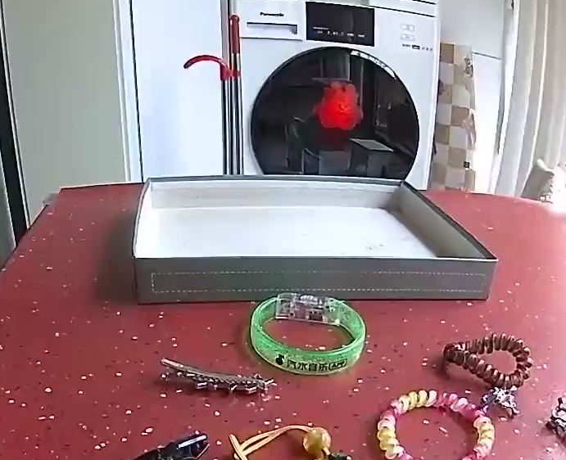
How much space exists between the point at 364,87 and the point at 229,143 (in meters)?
0.453

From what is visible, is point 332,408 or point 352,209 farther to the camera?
point 352,209

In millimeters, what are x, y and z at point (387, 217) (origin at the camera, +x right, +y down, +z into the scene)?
(116, -17, 555)

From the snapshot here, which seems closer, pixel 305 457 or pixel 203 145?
pixel 305 457

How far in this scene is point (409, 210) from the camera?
21.91 inches

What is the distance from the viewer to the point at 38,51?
3.195 feet

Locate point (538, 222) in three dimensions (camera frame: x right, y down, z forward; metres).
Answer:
(0.350, -0.029, 0.628)

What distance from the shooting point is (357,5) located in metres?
1.305

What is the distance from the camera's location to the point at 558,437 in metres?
0.254

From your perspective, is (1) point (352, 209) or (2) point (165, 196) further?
(1) point (352, 209)

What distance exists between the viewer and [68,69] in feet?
3.285

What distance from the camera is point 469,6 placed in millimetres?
1509

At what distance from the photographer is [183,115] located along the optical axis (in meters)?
1.393

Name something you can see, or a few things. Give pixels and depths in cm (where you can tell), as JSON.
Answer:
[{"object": "silver hair clip", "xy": [215, 377], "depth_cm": 26.9}, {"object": "shallow grey tray", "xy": [314, 281], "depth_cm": 36.5}, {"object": "brown coil hair tie", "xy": [490, 357]}, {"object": "pink-and-yellow bead bracelet", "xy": [436, 436]}, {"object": "green bangle", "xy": [307, 334]}]

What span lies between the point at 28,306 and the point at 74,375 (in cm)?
10.1

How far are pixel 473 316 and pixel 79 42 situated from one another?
3.141ft

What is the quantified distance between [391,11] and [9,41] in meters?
0.984

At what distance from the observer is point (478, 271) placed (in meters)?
0.389
